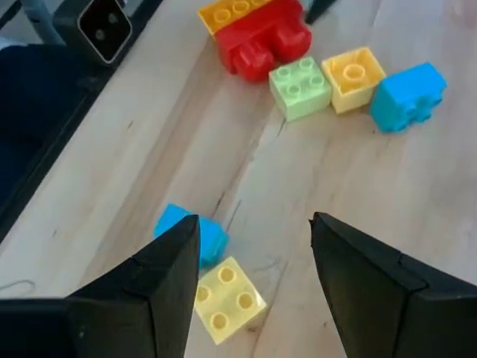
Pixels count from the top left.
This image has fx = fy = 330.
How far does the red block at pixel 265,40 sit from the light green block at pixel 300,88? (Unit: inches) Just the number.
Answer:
2.0
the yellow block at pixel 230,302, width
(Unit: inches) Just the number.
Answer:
1.2
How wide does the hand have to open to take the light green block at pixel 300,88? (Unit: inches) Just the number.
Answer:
1.3
